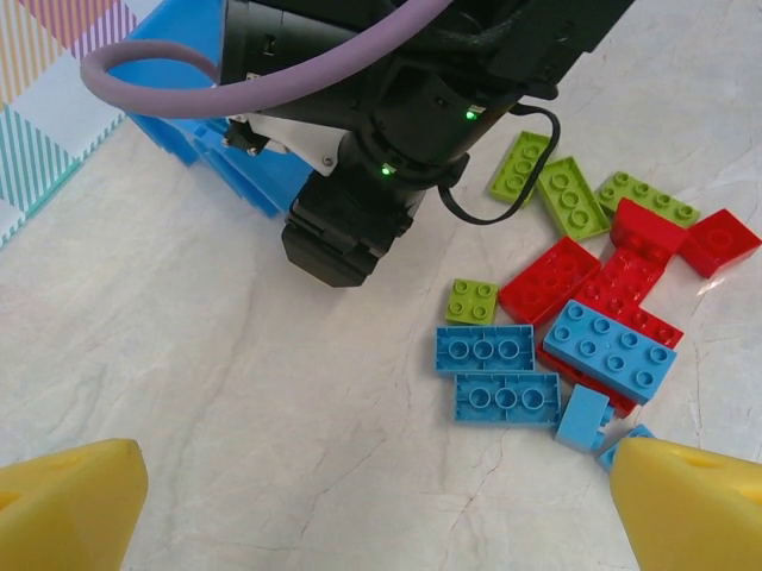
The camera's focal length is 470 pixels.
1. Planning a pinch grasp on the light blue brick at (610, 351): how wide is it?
Approximately 3 cm.
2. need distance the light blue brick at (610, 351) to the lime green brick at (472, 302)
Looks like 9 cm.
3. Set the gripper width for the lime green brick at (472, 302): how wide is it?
I'd say 3 cm.
